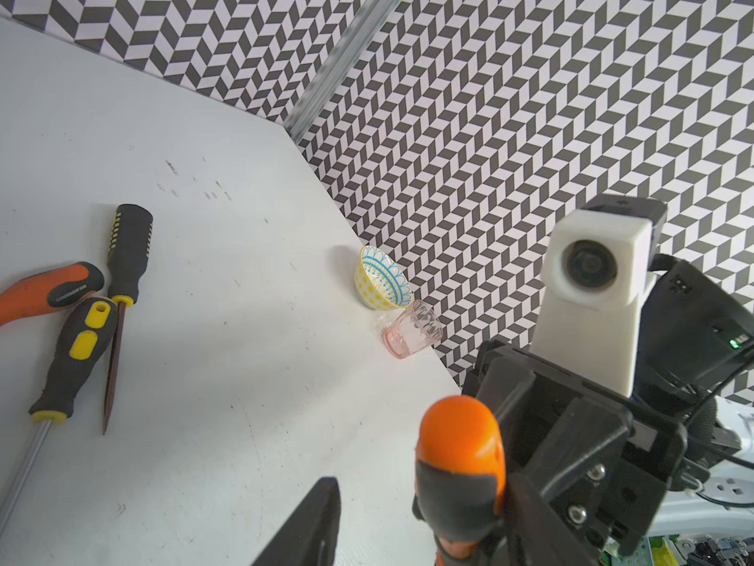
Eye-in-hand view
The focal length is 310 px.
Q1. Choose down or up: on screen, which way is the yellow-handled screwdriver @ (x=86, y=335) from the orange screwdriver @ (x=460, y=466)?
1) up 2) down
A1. 1

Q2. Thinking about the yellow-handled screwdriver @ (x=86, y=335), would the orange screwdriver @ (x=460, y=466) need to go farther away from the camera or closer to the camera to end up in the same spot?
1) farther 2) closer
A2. 1

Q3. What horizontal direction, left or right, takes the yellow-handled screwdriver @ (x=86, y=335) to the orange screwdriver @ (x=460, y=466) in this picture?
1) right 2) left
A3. 1

